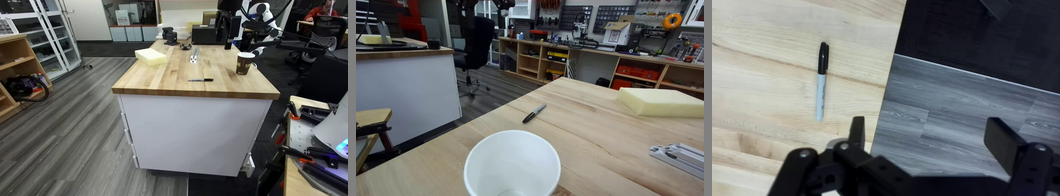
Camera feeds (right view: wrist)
From the lens, the spot at <955, 92> is about 1.30 metres away.
Along the camera's viewing axis, the black-capped pen located at <821, 82> is 0.37 metres out.
Given the spot at <981, 159> and the spot at <829, 103>, the farther one from the lens is the spot at <981, 159>.
The spot at <1033, 138> is farther from the camera than the spot at <1047, 39> by 0.19 metres.
Out of the spot at <736, 138> and the spot at <998, 113>, closest to the camera is the spot at <736, 138>.
